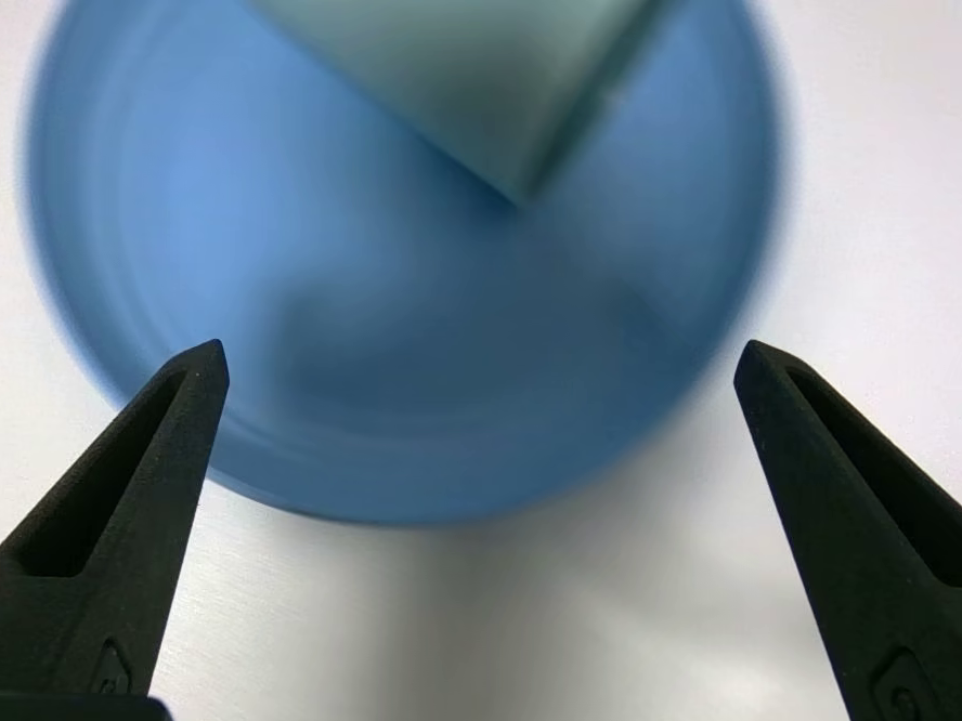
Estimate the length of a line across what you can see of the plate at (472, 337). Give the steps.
True span ≈ 18.9 cm
Edge pixels: (40, 261), (759, 261)
Span in pixels = 759 - 40 = 719 px
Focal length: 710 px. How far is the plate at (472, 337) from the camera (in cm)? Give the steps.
Depth = focal length * true span / span in pixels = 710 * 18.9 / 719 = 18.7 cm
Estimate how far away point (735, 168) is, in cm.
18.9
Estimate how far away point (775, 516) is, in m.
0.20
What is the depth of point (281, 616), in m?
0.19
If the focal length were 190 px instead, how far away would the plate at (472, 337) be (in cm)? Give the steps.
Depth = focal length * true span / span in pixels = 190 * 18.9 / 719 = 5.0 cm
